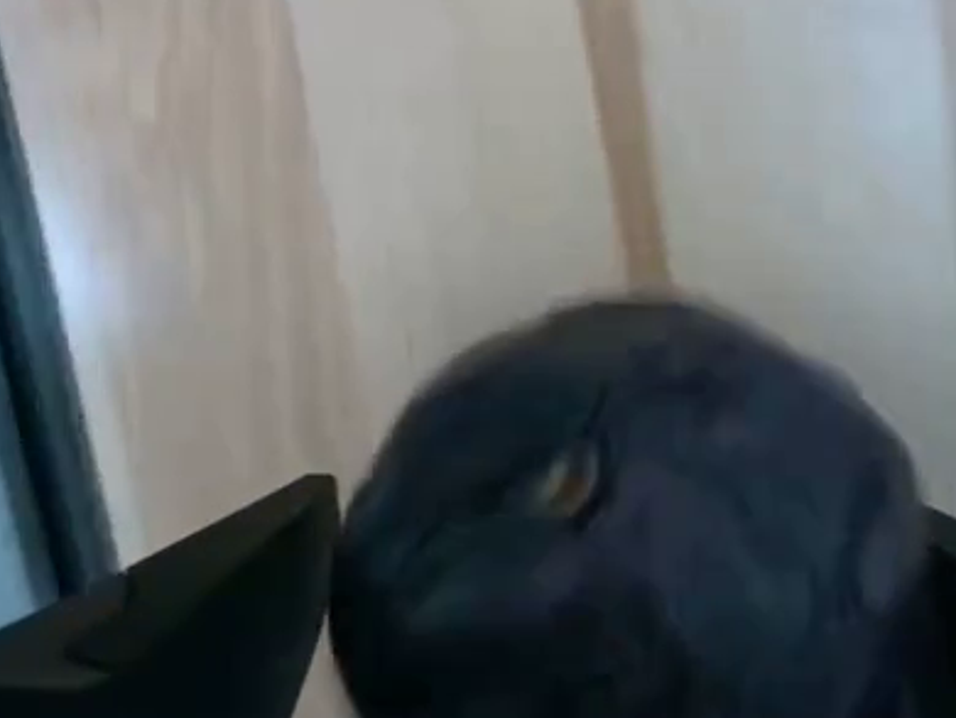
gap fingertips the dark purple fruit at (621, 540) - 0.039 m
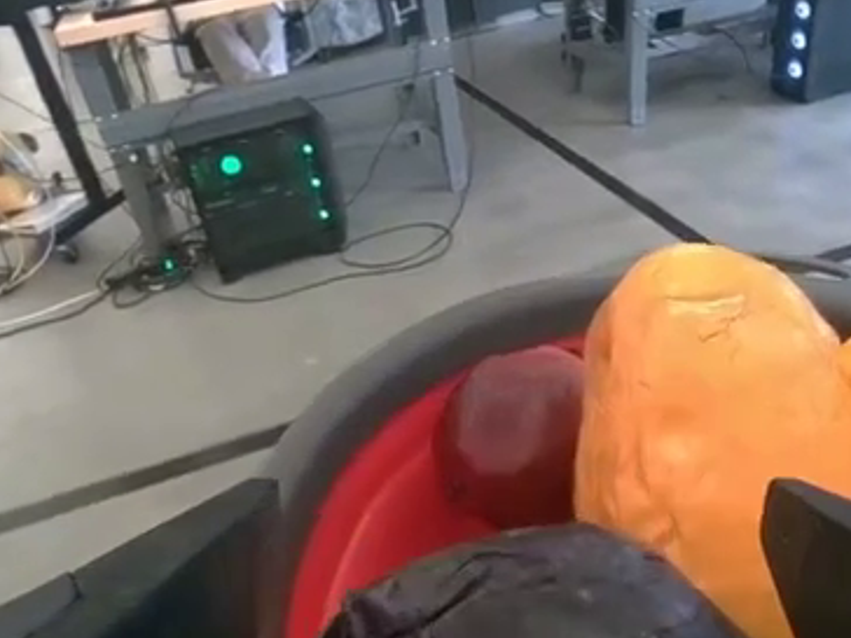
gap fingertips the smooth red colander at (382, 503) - 0.096 m
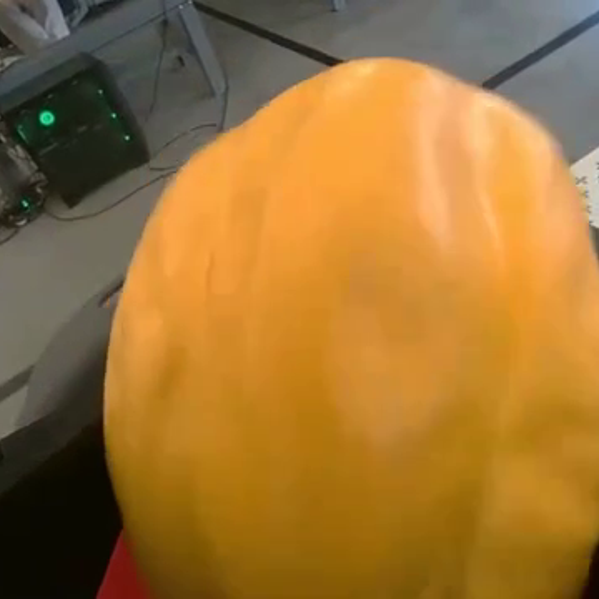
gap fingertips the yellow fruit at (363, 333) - 0.049 m
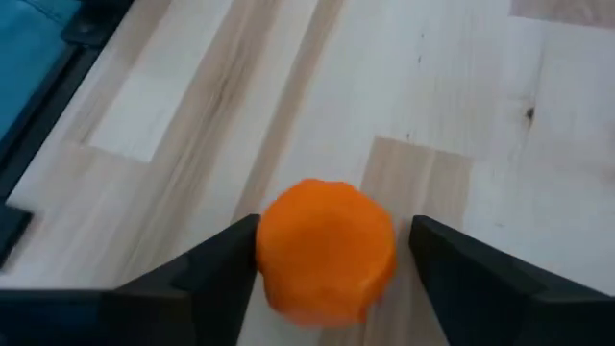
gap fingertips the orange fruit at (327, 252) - 0.030 m
